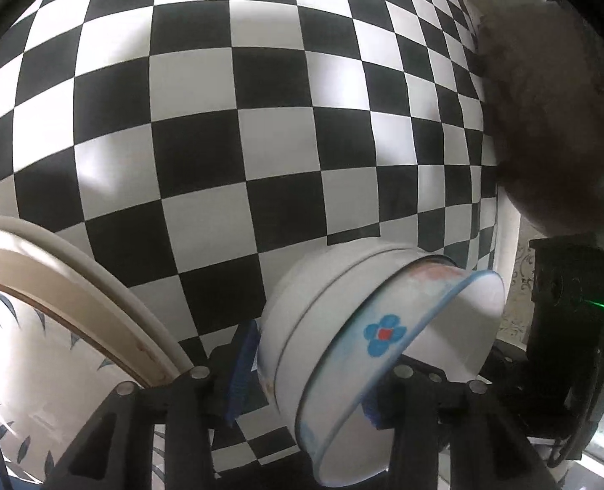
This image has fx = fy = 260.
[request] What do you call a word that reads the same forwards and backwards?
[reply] A palindrome
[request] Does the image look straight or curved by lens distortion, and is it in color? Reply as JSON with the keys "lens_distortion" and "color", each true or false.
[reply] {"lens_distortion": true, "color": true}
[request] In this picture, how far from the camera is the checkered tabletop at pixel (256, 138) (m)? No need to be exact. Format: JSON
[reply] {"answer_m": 0.13}
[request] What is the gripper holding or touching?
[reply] A stack of bowls
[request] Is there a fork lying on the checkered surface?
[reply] No, there is no fork on the checkered surface.
